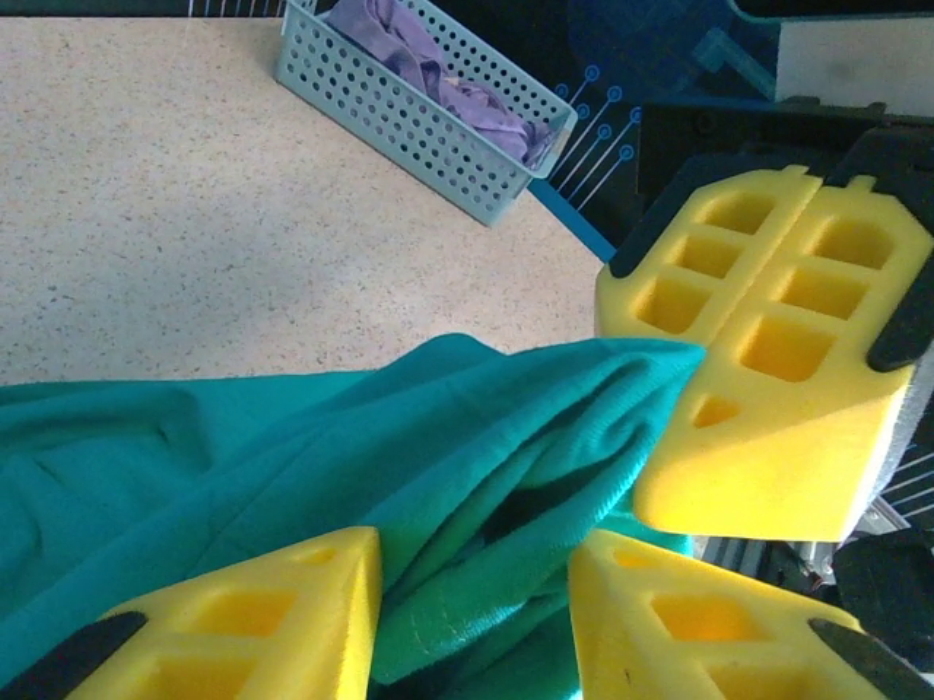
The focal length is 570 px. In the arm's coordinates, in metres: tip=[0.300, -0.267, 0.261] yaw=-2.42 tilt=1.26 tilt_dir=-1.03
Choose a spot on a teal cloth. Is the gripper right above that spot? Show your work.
Teal cloth: pixel (485, 458)
Spot straight below the gripper: (474, 557)
Offset right in the picture ≈ -0.006 m
Offset up in the picture ≈ 0.010 m
Picture right, in the arm's axes = (cos(yaw), sin(yaw)) = (cos(-2.42), sin(-2.42)) = (-0.751, -0.661)
Picture up, in the arm's axes = (-sin(yaw), cos(yaw)) = (0.661, -0.751)
Move = offset right · picture right + offset up · picture up = -0.006 · (-0.751, -0.661) + 0.010 · (0.661, -0.751) = (0.011, -0.004) m
Goal = tip + move = (0.300, -0.267) + (0.011, -0.004) = (0.311, -0.271) m
Length of the move = √(0.011² + (-0.004)²) = 0.012 m
Lined up (within 0.02 m)? 0.012 < 0.02, so yes
